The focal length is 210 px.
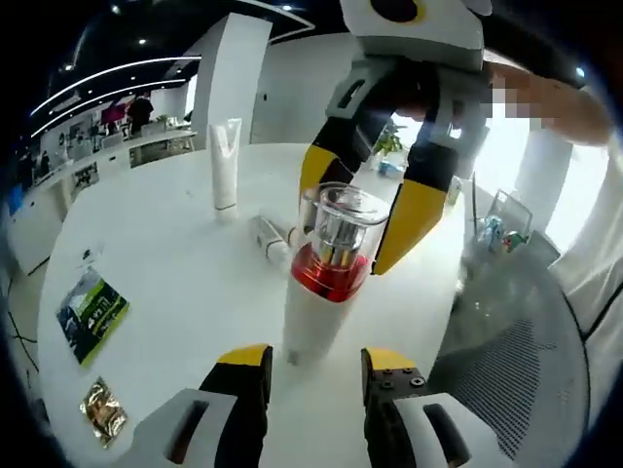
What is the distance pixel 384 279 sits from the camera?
1.021 ft

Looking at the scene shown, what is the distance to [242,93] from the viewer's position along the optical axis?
1948mm

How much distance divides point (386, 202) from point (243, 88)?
267.3 cm

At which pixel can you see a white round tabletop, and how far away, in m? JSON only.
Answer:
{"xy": [165, 263], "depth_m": 0.242}

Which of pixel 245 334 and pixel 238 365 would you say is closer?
pixel 238 365

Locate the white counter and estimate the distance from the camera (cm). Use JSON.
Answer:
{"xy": [176, 283], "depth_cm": 22.3}

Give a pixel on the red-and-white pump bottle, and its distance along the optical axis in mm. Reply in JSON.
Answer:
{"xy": [329, 283], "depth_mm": 99}

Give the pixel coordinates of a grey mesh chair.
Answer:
[515, 362]

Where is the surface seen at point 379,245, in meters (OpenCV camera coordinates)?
(0.029, -0.004, 0.097)

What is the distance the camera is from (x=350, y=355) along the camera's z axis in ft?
0.659

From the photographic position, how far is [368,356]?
0.100m

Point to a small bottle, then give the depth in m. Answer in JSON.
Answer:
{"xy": [271, 237], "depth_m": 0.293}

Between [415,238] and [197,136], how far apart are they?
3070 mm

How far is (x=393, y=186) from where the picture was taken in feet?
2.634

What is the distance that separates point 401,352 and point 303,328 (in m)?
0.153

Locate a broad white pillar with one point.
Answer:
(232,68)

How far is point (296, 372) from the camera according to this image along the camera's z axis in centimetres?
17.5

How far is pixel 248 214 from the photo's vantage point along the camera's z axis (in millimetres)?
388

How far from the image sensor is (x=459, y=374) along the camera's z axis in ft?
0.592

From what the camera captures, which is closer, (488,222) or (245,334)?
(245,334)

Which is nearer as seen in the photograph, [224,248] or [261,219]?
[224,248]

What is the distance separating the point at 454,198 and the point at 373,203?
1.063 metres

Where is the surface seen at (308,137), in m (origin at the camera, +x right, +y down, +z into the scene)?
(-0.156, -1.682, 2.640)
